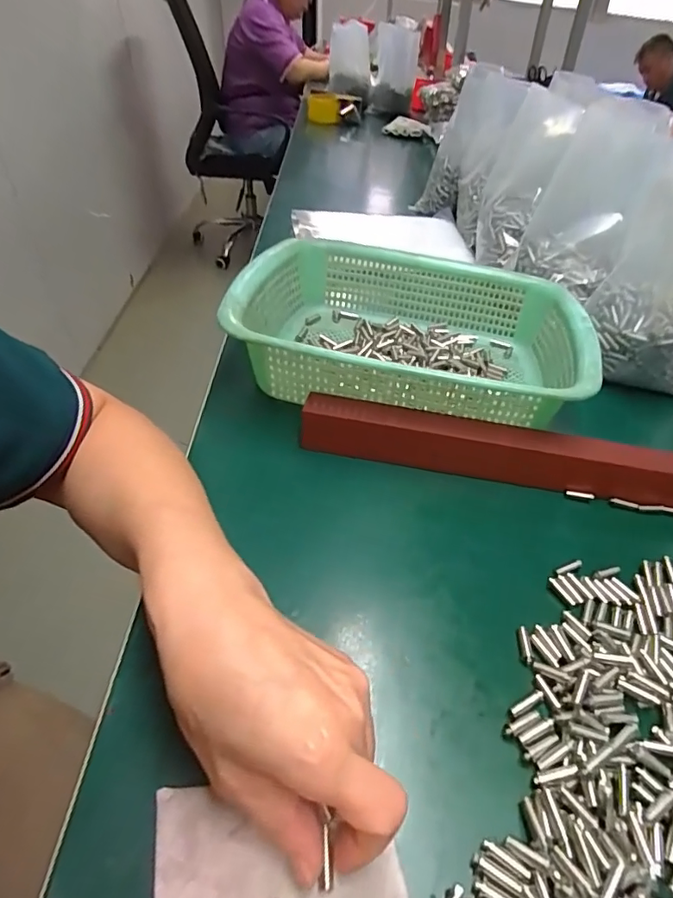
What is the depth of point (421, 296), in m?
0.42
